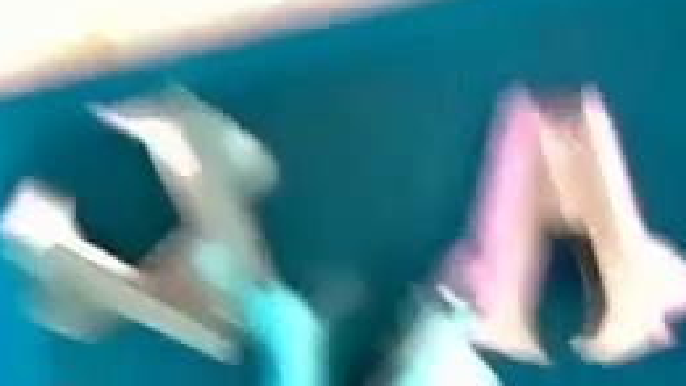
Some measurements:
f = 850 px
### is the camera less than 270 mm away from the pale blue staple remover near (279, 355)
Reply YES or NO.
YES

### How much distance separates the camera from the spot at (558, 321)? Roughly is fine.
Looks like 206 mm.

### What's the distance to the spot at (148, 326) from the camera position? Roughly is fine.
Depth: 182 mm.

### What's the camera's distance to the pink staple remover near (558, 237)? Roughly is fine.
Somewhere near 198 mm.

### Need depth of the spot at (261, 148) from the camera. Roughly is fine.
I'd say 184 mm.

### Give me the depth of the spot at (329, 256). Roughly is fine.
The camera is 194 mm from the spot at (329, 256).

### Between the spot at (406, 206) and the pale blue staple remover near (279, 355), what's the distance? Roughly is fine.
Just about 51 mm.

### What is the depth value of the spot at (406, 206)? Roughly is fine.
Depth: 198 mm.

